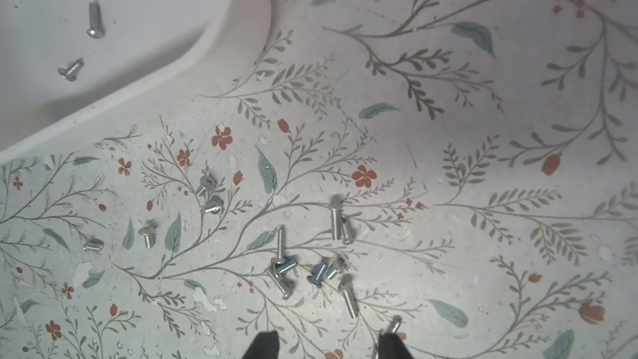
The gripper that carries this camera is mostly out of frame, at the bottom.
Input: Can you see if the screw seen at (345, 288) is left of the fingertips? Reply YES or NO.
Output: NO
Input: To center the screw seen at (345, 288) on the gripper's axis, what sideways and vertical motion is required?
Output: 12 millimetres right / 56 millimetres down
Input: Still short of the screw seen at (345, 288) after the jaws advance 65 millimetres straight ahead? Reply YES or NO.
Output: YES
